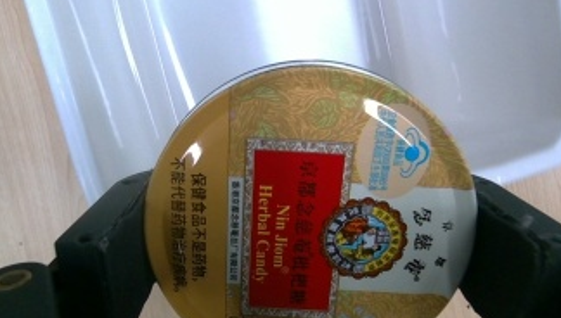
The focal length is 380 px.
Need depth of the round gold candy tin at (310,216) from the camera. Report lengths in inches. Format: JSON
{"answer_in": 3.1}
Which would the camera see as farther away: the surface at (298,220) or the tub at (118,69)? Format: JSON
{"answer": "tub at (118,69)"}
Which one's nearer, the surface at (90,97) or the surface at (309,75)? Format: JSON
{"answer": "surface at (309,75)"}
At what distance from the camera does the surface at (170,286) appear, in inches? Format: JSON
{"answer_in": 3.2}
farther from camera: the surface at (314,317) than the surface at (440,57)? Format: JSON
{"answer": false}
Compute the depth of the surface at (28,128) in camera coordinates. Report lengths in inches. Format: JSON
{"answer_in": 9.2}
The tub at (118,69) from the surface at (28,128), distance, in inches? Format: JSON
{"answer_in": 2.7}
